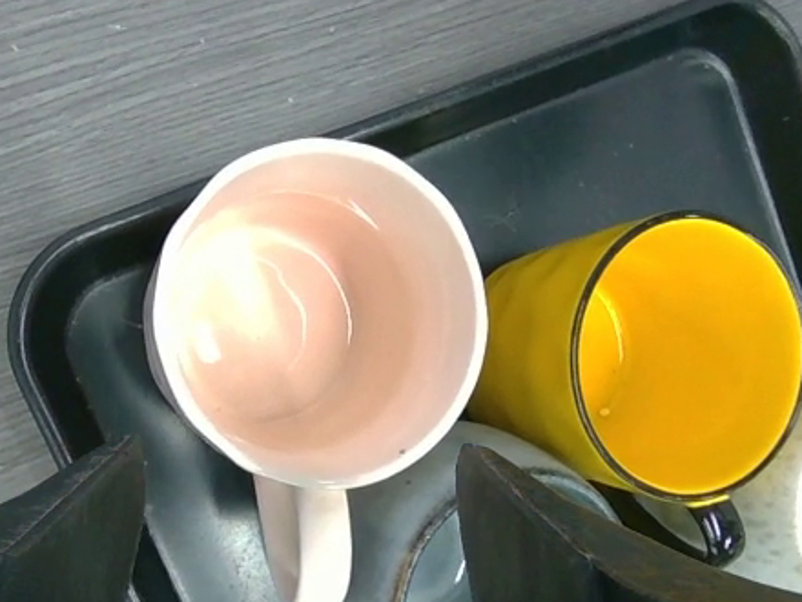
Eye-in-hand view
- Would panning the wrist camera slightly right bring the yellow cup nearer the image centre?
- Yes.
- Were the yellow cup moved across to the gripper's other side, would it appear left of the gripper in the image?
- Yes.
